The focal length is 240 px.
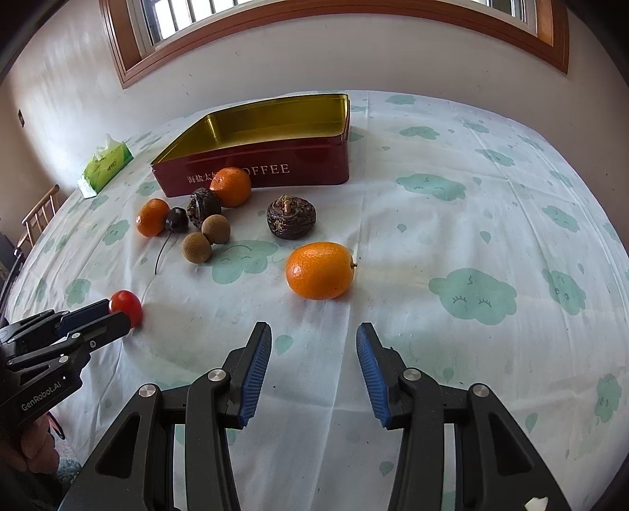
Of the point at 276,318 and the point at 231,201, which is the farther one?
the point at 231,201

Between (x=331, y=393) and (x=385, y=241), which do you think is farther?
(x=385, y=241)

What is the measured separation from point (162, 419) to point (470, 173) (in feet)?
1.065

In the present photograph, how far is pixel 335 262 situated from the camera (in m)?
0.135

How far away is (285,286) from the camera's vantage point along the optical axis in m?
0.163

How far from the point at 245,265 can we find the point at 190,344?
0.072 metres

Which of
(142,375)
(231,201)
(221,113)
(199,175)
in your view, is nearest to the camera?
(142,375)

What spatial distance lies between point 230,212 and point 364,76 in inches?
22.33

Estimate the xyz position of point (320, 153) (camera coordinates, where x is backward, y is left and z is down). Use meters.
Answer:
(-0.199, -0.007, -0.101)

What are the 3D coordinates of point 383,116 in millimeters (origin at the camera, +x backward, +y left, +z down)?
(-336, -116, -252)

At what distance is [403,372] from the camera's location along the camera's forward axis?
76mm

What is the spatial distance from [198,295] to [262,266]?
0.054 m

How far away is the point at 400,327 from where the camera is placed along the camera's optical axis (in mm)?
136

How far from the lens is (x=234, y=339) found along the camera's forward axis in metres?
0.145

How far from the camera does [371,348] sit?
0.094m

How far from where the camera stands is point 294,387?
0.403 ft

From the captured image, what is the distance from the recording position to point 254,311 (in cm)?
15.5

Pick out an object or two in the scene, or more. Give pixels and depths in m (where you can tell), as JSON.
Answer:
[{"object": "kumquat-like orange", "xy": [319, 270], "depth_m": 0.135}, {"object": "wooden chair", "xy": [39, 212]}]
